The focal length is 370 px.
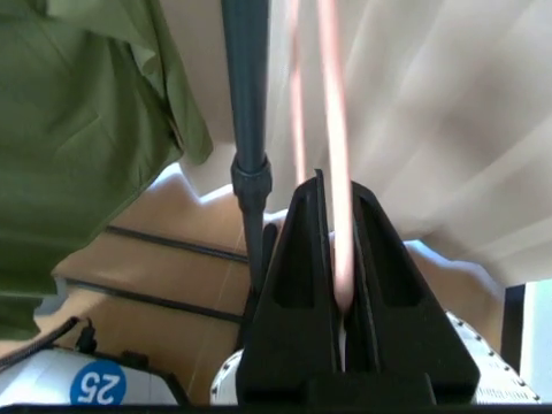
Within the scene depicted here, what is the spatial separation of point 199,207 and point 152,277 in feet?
0.729

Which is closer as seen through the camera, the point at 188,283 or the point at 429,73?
the point at 429,73

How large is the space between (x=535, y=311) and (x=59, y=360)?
113.5cm

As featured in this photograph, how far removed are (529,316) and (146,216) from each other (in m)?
1.077

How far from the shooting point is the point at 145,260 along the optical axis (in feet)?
3.348

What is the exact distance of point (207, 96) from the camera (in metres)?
0.636

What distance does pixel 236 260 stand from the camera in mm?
1036

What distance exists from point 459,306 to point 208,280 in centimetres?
72.9

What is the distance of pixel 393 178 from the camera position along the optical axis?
751 mm

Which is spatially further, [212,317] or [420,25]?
[212,317]

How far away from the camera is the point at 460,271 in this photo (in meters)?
1.097

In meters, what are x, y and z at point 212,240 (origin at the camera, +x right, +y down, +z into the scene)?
(-0.174, 0.093, 1.045)

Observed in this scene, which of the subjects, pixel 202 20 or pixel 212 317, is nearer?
pixel 202 20

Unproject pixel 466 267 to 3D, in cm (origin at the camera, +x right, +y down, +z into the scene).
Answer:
(57.9, 18.4, 110.1)

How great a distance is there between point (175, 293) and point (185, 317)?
2.70 inches

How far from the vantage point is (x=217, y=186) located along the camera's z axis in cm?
104.8

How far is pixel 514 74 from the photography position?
1.369ft

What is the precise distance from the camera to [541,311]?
3.096 ft

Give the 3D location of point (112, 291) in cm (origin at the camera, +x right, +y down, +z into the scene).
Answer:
(-42.4, 21.9, 100.1)

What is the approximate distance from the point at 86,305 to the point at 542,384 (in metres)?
1.183

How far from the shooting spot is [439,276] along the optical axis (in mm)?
1089
